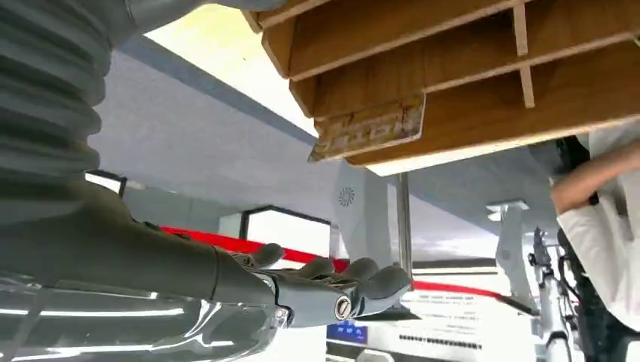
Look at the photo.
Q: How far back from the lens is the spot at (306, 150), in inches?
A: 93.0 in
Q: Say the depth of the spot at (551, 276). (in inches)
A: 62.2 in
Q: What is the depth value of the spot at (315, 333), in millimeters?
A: 3859 mm
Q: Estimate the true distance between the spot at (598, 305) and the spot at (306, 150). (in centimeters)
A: 182.6 cm
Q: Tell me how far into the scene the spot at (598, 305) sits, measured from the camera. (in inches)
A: 59.4 in
